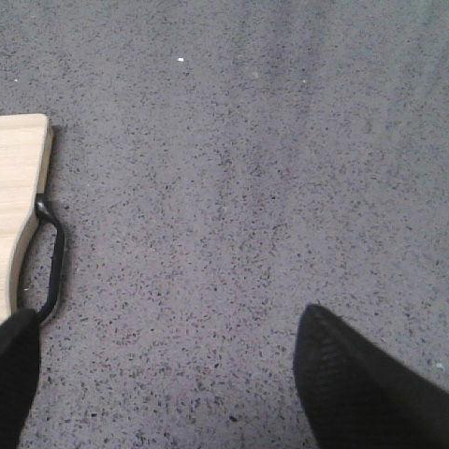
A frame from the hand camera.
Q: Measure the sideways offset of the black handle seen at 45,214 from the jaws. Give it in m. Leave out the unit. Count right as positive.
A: -0.085
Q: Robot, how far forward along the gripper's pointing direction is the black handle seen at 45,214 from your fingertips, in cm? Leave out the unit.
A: 19.0
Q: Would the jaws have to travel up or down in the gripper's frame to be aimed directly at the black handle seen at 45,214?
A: down
